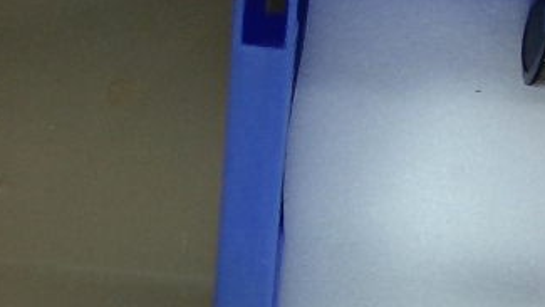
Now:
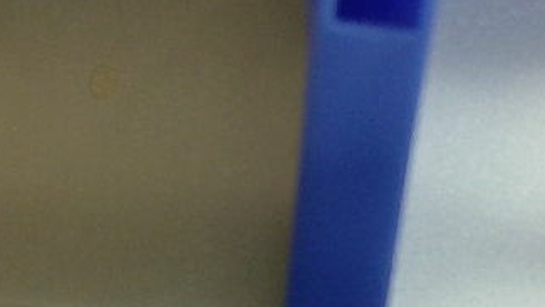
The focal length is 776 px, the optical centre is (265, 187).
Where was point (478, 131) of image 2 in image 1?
[393, 125]
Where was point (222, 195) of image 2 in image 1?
[206, 178]
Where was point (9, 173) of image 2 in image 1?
[44, 162]
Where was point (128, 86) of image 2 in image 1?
[135, 95]
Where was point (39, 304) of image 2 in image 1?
[65, 264]
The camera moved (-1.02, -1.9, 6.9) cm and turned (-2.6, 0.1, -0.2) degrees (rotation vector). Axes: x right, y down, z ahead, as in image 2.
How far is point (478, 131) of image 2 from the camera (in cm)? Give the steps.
Match in image 1: (393, 125)
Lens distortion: small
Corrected for the turn = (393, 125) rotated by (2.6, -0.1, 0.2) degrees = (392, 90)
Disparity in x = 392 - 478 = -86 px
Pixels from centre = 392 - 265 = 127 px
Depth = (focal length * move right - pixels from centre * move ahead) / disparity = (776 * (-1.02) - 127 * 6.9) / (-86) = (-791.52 - 876.3) / (-86) = -1667.82 / (-86) = 19.4 cm
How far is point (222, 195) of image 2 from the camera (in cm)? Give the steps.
Match in image 1: (206, 178)
Lens distortion: small
Corrected for the turn = (206, 178) rotated by (2.6, -0.1, 0.2) degrees = (205, 143)
Disparity in y = 143 - 195 = -52 px
Pixels from centre = 143 - 187 = -44 px
Depth = (focal length * move down - pixels from centre * move ahead) / disparity = (776 * (-1.9) - (-44) * 6.9) / (-52) = (-1474.4 - (-303.6)) / (-52) = -1170.8 / (-52) = 22.5 cm
